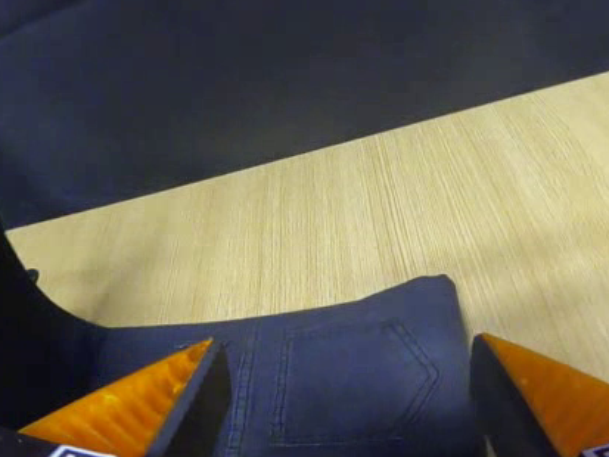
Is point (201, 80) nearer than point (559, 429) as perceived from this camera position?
No

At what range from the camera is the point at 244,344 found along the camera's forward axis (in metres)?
0.414

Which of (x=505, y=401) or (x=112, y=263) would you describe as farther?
(x=112, y=263)

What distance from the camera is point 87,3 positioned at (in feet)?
1.362

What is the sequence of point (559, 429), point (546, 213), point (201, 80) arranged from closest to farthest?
point (559, 429), point (546, 213), point (201, 80)

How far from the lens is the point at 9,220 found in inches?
30.53

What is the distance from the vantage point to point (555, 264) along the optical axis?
0.372 m

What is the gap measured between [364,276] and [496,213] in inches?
5.84

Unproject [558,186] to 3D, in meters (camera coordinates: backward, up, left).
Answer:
(-0.430, 0.040, -0.258)

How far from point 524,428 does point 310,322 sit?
1.062ft

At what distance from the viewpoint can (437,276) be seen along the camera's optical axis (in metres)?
0.405

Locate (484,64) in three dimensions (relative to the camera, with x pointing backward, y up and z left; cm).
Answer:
(-48.8, 21.3, -21.1)

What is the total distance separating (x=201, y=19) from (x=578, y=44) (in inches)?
17.74

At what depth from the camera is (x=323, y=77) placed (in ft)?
1.659

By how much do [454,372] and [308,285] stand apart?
185mm

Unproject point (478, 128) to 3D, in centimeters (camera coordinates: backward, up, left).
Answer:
(-53.6, 13.4, -21.4)

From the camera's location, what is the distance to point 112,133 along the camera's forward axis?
0.585m

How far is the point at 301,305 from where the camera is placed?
451 millimetres

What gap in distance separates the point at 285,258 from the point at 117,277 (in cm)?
23.4

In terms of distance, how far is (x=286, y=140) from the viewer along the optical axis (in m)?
0.593

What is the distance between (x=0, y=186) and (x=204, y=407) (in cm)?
75.9

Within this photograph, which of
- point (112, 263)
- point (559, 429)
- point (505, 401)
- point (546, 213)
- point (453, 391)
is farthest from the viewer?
point (112, 263)

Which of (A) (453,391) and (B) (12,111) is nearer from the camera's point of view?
(A) (453,391)
